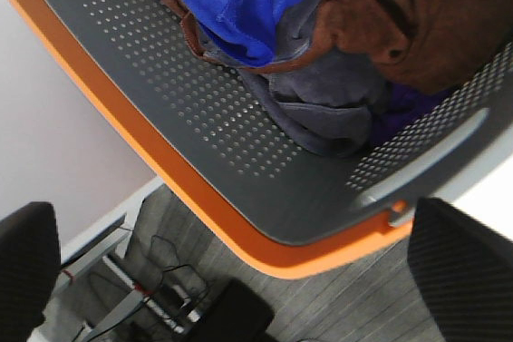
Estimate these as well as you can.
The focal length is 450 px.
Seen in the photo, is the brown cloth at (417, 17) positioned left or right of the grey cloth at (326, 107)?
right
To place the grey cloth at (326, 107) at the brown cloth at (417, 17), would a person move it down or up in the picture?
up
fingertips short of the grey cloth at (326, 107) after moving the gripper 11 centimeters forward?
yes
